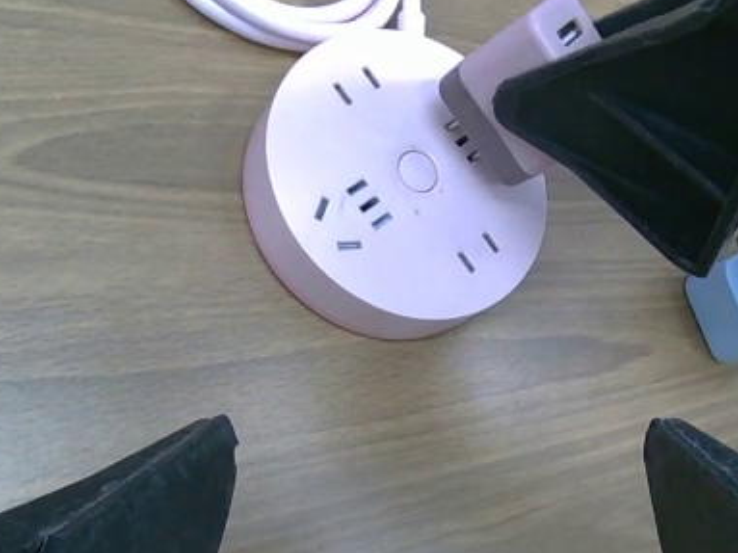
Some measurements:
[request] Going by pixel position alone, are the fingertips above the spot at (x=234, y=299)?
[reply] no
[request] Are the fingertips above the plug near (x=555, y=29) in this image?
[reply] no
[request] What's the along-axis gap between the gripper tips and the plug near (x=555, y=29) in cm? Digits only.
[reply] 11.6
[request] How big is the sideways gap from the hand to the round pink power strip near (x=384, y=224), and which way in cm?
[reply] 2.0 to the left
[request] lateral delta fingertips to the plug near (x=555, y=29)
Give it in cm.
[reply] 3.0 to the right
